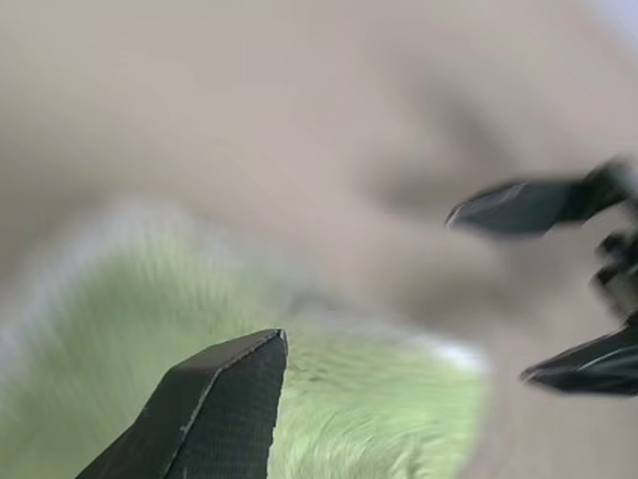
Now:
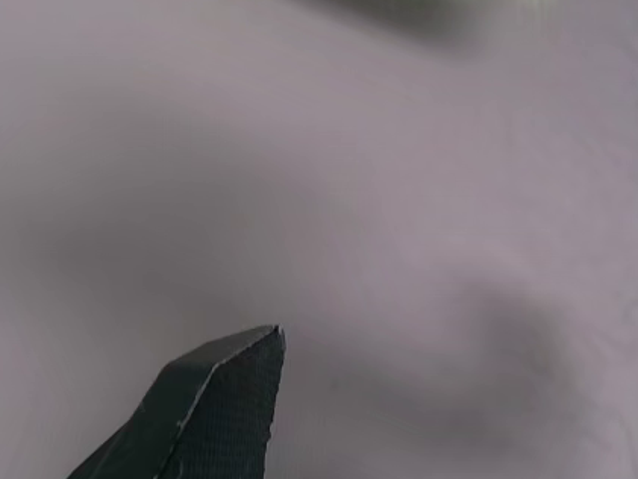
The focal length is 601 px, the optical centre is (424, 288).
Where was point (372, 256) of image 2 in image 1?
out of view
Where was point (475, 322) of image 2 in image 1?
out of view
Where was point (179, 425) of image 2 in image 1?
on the gripper
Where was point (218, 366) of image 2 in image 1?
on the gripper
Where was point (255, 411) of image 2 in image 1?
on the gripper
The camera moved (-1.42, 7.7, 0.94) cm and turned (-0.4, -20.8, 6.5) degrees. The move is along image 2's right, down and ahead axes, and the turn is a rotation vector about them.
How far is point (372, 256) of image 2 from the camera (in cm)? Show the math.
Same point in image 1: out of view, so can't triangulate
Estimated depth ≈ 16.1 cm
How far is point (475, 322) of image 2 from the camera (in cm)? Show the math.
Same point in image 1: out of view, so can't triangulate
Estimated depth ≈ 15.8 cm
